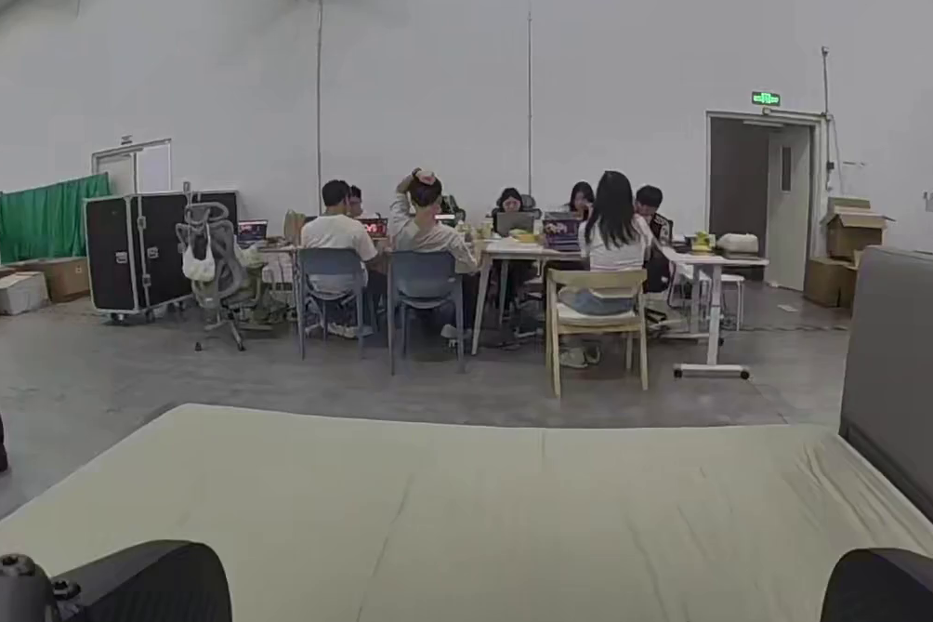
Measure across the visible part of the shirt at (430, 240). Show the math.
True span ≈ 61.9 cm
Edges: (391, 215), (475, 270)
Apparent span = √((475 - 391)² + (270 - 215)²) = 100 px
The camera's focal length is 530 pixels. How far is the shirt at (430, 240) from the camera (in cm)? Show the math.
Distance from the camera = focal length · true span / apparent span = 530 · 61.9 / 100 = 328.1 cm
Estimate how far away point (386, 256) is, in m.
3.55
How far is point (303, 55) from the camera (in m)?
5.75
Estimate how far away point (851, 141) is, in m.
5.63
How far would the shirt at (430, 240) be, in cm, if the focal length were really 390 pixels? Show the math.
Distance from the camera = focal length · true span / apparent span = 390 · 61.9 / 100 = 241.4 cm
